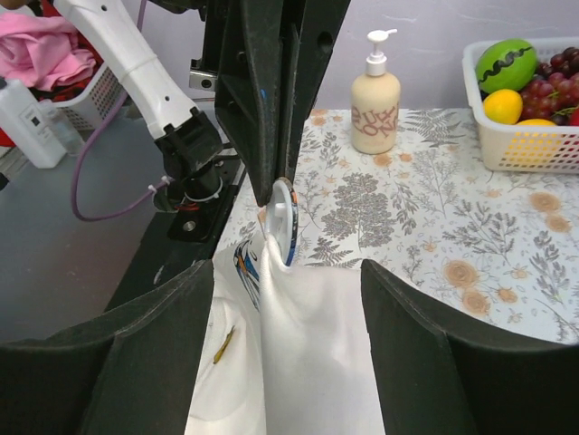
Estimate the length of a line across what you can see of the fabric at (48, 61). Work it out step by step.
Real size ≈ 13.8 cm
Edges: (48, 18), (48, 90)
Size in pixels = 90 - 18 = 72 px
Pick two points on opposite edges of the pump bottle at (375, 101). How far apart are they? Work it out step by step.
Real size ≈ 18.9 cm
Edges: (375, 31), (375, 153)
Size in pixels = 153 - 31 = 122 px
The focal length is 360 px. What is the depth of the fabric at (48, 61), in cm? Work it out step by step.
Depth = focal length · real size / size in pixels = 360 · 13.8 / 72 = 69.0 cm
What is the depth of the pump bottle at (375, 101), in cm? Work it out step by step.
Depth = focal length · real size / size in pixels = 360 · 18.9 / 122 = 55.8 cm
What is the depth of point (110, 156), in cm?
73.2
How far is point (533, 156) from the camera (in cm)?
49.9
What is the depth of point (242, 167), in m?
0.65
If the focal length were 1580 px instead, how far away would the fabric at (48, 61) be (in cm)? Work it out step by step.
Depth = focal length · real size / size in pixels = 1580 · 13.8 / 72 = 302.8 cm
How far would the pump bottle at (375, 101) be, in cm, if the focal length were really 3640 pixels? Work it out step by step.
Depth = focal length · real size / size in pixels = 3640 · 18.9 / 122 = 563.9 cm
